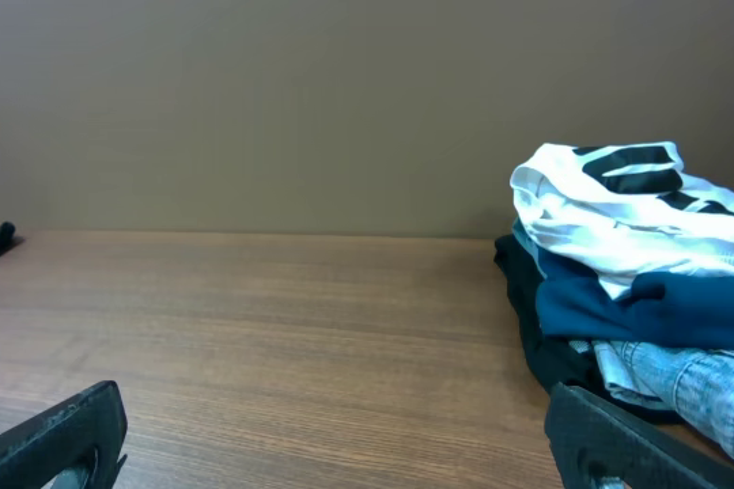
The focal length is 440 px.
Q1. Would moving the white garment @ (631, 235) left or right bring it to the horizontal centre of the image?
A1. left

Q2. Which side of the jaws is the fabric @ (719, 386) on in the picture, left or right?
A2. right

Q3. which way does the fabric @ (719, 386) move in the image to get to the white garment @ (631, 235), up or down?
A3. up

